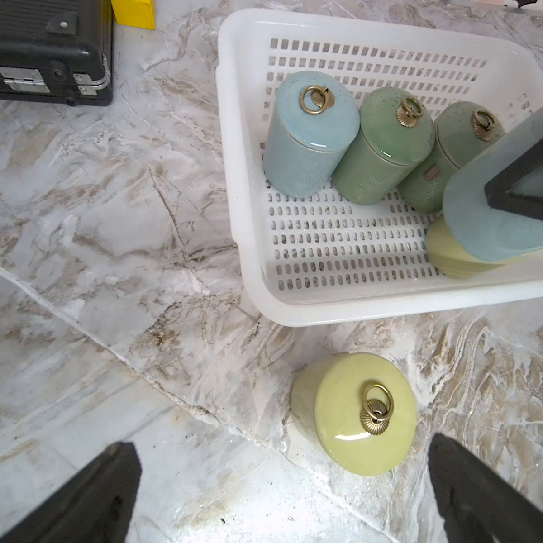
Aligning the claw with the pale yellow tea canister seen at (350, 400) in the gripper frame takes 1.8 in right and 3.0 in down.
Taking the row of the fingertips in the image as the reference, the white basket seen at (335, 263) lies above it.
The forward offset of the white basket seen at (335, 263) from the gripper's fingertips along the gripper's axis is 9.6 in.
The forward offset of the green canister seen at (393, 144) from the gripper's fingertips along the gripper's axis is 9.3 in.
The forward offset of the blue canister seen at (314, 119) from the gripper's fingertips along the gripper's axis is 8.8 in.
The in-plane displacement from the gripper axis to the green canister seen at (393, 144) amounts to 3.9 in right and 2.6 in up.
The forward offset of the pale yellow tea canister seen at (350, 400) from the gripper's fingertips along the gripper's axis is 3.6 in.
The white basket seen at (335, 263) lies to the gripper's right.
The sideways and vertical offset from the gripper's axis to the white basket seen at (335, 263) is 2.2 in right and 1.8 in down.
